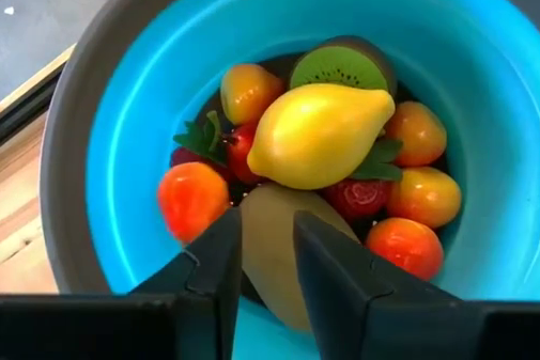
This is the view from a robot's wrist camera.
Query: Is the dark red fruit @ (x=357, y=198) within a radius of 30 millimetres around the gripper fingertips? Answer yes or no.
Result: No
